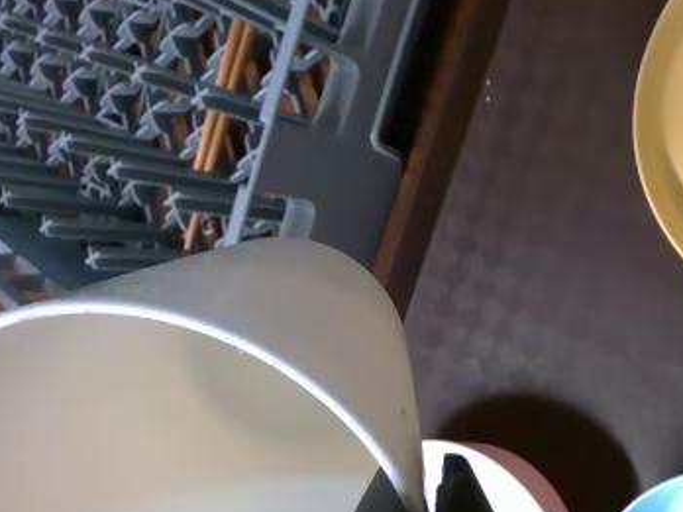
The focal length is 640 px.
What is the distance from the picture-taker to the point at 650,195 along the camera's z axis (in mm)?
254

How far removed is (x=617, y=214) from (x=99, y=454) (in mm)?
239

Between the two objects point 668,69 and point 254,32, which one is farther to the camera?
point 254,32

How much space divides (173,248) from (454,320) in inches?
7.83

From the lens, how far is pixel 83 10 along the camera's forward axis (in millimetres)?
539

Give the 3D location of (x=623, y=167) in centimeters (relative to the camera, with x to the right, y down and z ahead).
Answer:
(12.9, -4.1, 28.0)

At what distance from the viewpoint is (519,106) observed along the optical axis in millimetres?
313

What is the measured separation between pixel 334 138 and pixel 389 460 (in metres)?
0.253

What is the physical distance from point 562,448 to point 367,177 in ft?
0.551

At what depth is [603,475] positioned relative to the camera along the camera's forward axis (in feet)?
0.920

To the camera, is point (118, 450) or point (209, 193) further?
point (209, 193)

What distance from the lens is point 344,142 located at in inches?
12.53

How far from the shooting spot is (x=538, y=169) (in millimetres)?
306

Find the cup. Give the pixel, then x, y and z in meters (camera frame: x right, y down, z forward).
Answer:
[128,448], at (-0.042, 0.039, 0.132)

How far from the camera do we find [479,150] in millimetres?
326

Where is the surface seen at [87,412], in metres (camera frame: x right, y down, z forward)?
(-0.047, 0.030, 0.125)

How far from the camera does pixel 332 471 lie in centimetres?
14.2

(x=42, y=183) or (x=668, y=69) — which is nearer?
(x=668, y=69)
